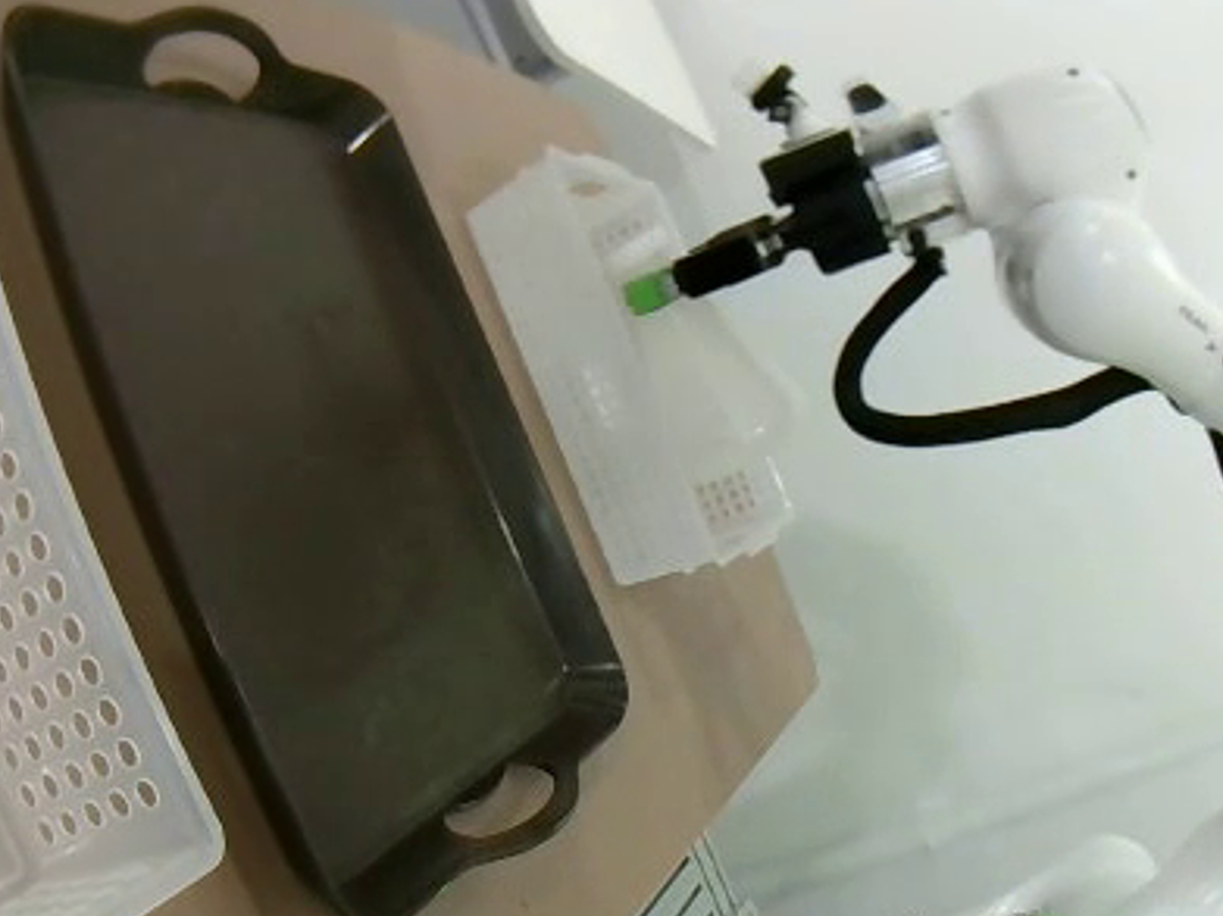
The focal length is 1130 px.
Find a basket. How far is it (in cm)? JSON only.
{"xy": [649, 483], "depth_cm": 71.8}
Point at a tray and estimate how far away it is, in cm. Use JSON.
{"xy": [386, 604], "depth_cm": 49.8}
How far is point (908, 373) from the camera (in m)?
1.626
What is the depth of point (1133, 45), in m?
1.387
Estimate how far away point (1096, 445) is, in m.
1.593
